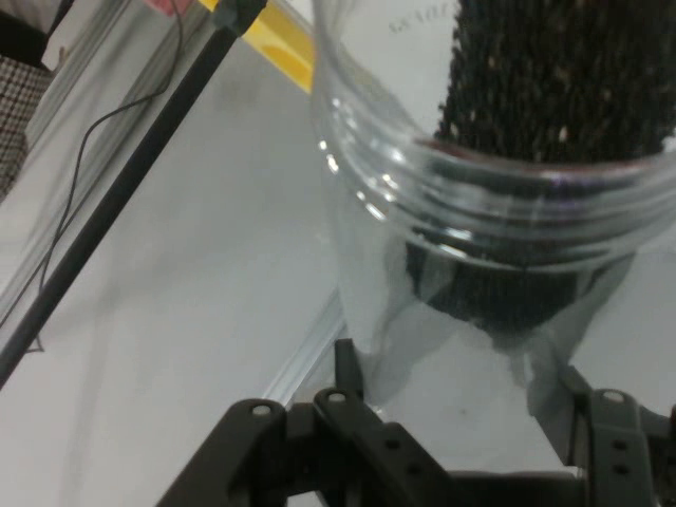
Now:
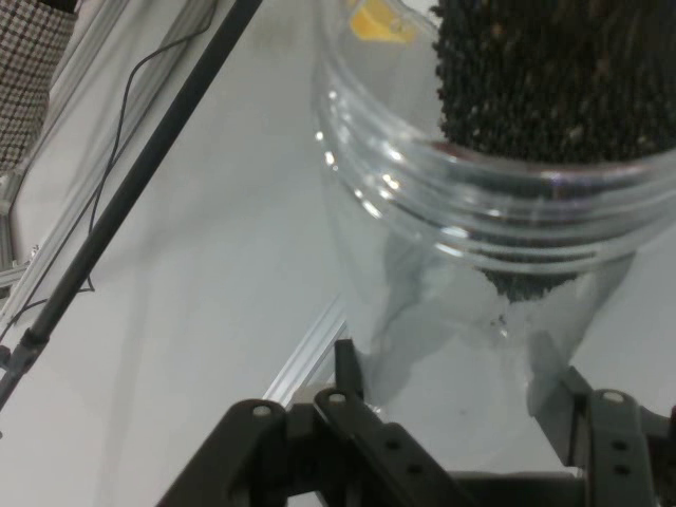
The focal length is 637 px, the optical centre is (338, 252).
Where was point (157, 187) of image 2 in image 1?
[115, 243]
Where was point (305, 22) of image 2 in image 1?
[265, 83]
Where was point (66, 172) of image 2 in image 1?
[21, 227]
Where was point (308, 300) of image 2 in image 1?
[266, 358]
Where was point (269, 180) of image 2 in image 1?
[229, 236]
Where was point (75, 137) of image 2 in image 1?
[32, 192]
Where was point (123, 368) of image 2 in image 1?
[73, 431]
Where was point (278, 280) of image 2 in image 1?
[236, 337]
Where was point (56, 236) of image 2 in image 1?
[9, 293]
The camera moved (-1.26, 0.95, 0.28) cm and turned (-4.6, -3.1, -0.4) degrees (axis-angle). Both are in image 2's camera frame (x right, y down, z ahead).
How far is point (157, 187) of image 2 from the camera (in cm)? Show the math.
Match in image 1: (115, 243)
Lens distortion: small
Without the rotation = (115, 243) rotated by (4.6, 3.1, 0.4) degrees = (152, 191)
Parallax in x = 152 - 157 = -5 px, too small to triangulate
Depth ≈ 163.8 cm
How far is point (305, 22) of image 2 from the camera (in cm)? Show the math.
Match in image 1: (265, 83)
Lens distortion: small
Without the rotation = (265, 83) rotated by (4.6, 3.1, 0.4) degrees = (300, 27)
Parallax in x = 300 - 305 = -5 px, too small to triangulate
Depth ≈ 152.3 cm
